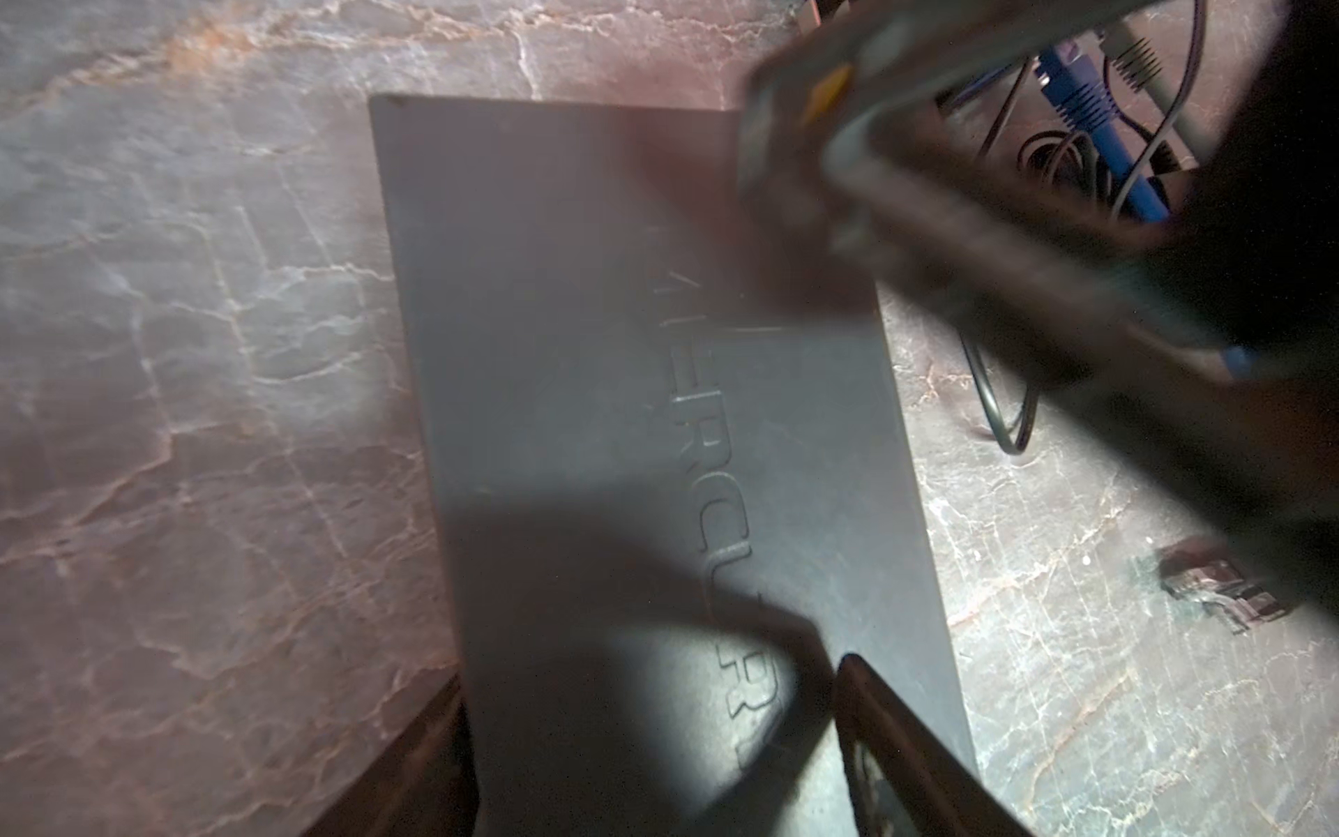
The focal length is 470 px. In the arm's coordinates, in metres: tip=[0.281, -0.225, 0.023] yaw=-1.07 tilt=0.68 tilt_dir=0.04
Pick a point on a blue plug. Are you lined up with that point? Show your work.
Blue plug: pixel (1067, 74)
Where the gripper would land if lowered vertically: (660, 688)
Offset right in the picture ≈ 0.139 m
Offset up in the picture ≈ 0.160 m
Picture right, in the arm's axes = (cos(yaw), sin(yaw)) = (cos(-1.07), sin(-1.07)) = (0.480, -0.877)
Picture up, in the arm's axes = (-sin(yaw), cos(yaw)) = (0.877, 0.480)
Move = offset right · picture right + offset up · picture up = 0.139 · (0.480, -0.877) + 0.160 · (0.877, 0.480) = (0.207, -0.045) m
Target = tip + move = (0.281, -0.225) + (0.207, -0.045) = (0.488, -0.270) m
Length of the move = √(0.207² + (-0.045)²) = 0.212 m
Lined up (within 0.02 m)? 0.212 ≥ 0.02, so no
